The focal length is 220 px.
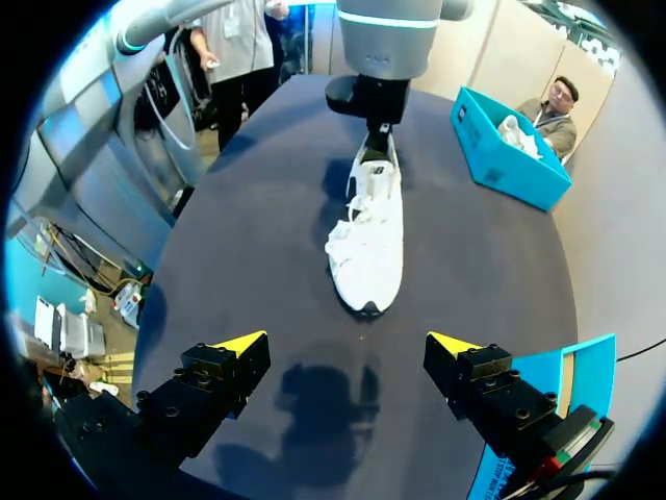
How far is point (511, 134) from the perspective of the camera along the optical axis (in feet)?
1.54

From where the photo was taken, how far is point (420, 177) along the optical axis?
0.44 m

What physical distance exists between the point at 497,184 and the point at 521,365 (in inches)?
16.54

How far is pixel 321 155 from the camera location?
1.470 feet

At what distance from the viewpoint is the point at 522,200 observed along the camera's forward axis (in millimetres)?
455

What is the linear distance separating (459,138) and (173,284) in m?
0.81

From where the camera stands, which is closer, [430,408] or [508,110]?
[430,408]

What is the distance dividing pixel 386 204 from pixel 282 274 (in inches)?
7.31

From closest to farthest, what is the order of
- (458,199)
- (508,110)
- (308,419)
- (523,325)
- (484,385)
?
(484,385)
(308,419)
(523,325)
(458,199)
(508,110)

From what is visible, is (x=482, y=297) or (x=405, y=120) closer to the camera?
(x=482, y=297)

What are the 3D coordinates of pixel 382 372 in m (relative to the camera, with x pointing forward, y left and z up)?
(0.272, -0.048, -0.161)

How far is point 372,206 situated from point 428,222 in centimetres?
14.9

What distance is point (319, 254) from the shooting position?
0.34 meters

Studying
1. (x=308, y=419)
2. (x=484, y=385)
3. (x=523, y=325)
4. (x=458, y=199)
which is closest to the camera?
(x=484, y=385)

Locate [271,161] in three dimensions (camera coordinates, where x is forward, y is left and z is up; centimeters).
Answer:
(43.4, 17.0, 20.9)

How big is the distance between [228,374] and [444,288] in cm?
33.7

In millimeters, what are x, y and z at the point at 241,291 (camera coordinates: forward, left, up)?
(308, 163, -54)

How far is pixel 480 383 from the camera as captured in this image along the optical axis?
0.208ft

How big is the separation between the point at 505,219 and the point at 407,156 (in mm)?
279

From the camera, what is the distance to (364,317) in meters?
0.31

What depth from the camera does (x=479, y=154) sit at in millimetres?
427

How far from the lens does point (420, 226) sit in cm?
38.2

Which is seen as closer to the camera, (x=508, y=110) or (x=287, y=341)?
(x=287, y=341)
